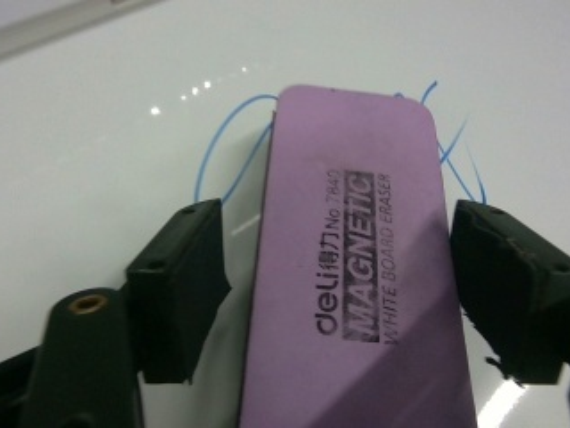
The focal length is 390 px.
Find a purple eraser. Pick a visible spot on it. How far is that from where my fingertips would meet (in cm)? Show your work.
Where the fingertips would meet: at (334, 240), depth: about 11.4 cm
Purple eraser: at (357, 364), depth: about 7.7 cm
Forward = object depth - fingertip depth = 7.7 - 11.4 = -3.7 cm
Right of the fingertips: about 0.2 cm
Down from the fingertips: about 2.3 cm
Straight-line distance = sqrt(forward^2 + right^2 + down^2) = sqrt((-3.7)^2 + 0.2^2 + 2.3^2) = 4.4 cm
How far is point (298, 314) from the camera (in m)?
0.082
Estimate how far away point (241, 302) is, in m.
0.110
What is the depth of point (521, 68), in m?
0.188
